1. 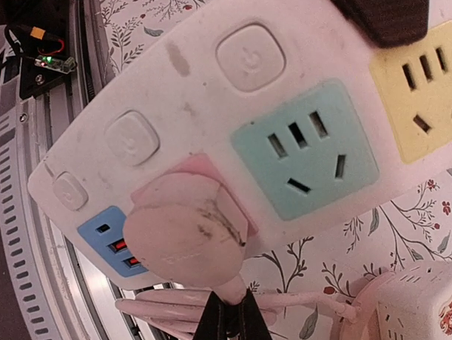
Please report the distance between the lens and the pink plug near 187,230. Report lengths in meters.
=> 0.063 m
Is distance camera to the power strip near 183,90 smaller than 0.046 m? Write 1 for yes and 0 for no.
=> 0
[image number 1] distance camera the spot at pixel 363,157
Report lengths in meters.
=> 0.063 m
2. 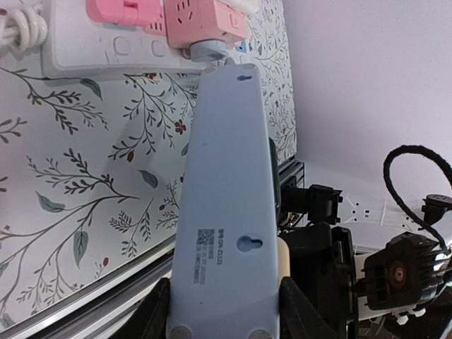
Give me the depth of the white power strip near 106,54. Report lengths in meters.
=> 0.158 m
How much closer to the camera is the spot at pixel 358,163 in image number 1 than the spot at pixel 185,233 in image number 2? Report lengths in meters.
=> 0.033 m
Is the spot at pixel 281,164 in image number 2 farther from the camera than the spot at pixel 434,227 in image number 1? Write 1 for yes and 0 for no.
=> 1
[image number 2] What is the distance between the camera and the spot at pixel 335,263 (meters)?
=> 0.148 m
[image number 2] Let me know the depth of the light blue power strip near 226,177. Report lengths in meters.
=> 0.110 m
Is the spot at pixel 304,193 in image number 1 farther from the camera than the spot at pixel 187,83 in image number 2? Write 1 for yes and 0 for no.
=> 0
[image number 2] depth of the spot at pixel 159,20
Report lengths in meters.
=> 0.195 m
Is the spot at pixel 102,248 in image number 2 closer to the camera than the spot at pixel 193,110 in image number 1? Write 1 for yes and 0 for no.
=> 0
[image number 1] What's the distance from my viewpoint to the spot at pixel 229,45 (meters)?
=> 0.055 m
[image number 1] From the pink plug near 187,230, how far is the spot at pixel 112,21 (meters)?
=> 0.313 m
